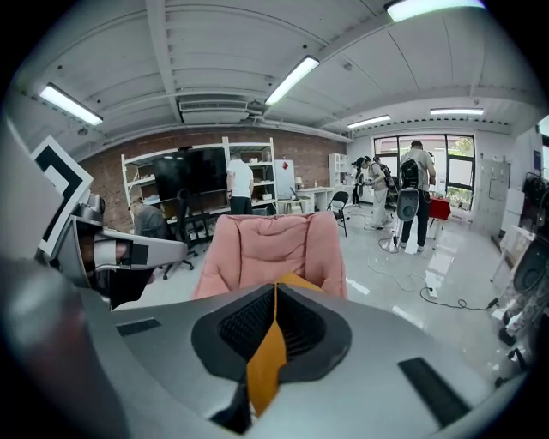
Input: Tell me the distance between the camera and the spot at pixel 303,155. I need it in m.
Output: 3.72 m
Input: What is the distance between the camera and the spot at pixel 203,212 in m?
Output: 2.28 m
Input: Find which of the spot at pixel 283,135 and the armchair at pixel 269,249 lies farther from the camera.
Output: The spot at pixel 283,135
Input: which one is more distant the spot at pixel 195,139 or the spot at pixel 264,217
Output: The spot at pixel 195,139
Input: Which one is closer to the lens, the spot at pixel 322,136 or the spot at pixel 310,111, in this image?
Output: The spot at pixel 310,111
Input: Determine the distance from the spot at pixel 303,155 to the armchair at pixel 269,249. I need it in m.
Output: 3.86 m
